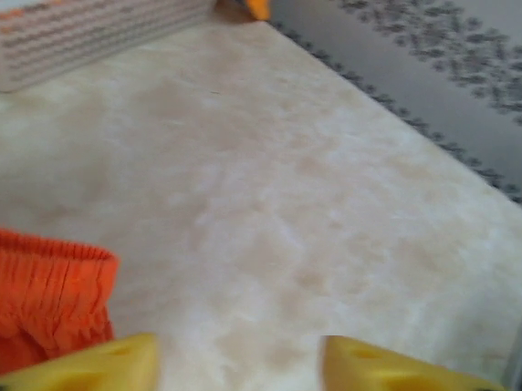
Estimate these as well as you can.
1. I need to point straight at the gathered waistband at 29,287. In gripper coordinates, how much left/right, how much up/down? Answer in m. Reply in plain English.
The alignment correction needed for the gathered waistband at 29,287 in the gripper's frame is 0.131 m left and 0.062 m down.
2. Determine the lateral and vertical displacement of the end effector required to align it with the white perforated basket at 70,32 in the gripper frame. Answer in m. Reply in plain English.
To line the gripper up with the white perforated basket at 70,32, it should move 0.155 m left and 0.085 m up.
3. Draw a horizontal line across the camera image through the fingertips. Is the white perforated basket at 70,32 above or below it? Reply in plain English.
The white perforated basket at 70,32 appears above the fingertips in the camera image.
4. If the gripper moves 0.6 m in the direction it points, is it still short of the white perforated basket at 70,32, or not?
No
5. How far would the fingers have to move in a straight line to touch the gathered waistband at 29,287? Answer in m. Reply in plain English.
The Euclidean distance from the gripper fingertips to the gathered waistband at 29,287 is 0.182 m.
